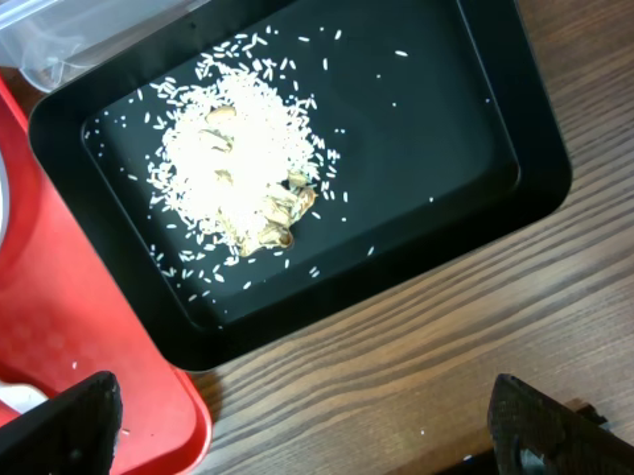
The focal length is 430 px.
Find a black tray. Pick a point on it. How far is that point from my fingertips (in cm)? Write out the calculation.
Where the fingertips would meet: pixel (302, 393), depth ≈ 9.5 cm
Black tray: pixel (453, 165), depth ≈ 27.6 cm
Ahead = object depth - fingertip depth = 27.6 - 9.5 = 18.1 cm
Right of the fingertips ≈ 9.7 cm
Down from the fingertips ≈ -8.1 cm
Straight-line distance = sqrt(ahead^2 + right^2 + down^2) = sqrt(18.1^2 + 9.7^2 + (-8.1)^2) = 22.1 cm
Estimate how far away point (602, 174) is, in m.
0.278
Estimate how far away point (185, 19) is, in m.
0.225
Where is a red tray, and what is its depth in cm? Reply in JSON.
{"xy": [45, 325], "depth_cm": 30.5}
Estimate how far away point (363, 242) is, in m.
0.288
